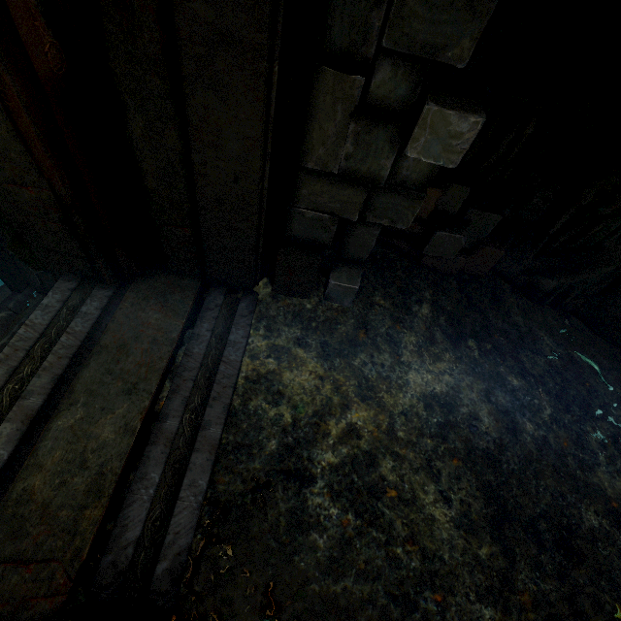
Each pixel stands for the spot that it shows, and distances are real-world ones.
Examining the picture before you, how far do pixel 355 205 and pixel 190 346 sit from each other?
1.85 metres

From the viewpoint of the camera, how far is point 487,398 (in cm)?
312

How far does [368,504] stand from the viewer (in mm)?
2326

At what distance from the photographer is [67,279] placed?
2.86 meters

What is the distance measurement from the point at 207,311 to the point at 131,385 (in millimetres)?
879

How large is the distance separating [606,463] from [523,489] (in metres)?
1.10

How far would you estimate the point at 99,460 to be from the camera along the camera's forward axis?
211cm

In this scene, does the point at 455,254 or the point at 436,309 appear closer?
the point at 455,254

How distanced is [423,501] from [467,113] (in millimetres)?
2667

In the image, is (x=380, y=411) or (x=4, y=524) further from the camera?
(x=380, y=411)

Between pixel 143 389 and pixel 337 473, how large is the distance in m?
1.65

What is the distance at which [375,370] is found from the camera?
9.88ft

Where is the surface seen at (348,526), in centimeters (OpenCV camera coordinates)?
(27, 154, 222)

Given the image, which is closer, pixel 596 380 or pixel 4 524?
pixel 4 524

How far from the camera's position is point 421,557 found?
7.20 ft

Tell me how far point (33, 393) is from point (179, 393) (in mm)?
1014

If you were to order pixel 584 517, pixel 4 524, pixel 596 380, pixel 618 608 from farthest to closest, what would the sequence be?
1. pixel 596 380
2. pixel 584 517
3. pixel 618 608
4. pixel 4 524

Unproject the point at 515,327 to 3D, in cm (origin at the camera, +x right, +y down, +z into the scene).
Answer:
(255, 21, 387)

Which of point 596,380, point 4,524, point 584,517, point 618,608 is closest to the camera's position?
point 4,524

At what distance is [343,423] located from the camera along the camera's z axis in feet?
8.68

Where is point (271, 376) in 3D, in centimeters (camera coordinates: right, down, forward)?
(-35, 60, 280)

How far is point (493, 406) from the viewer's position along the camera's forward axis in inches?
121

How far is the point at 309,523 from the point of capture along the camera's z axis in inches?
86.0
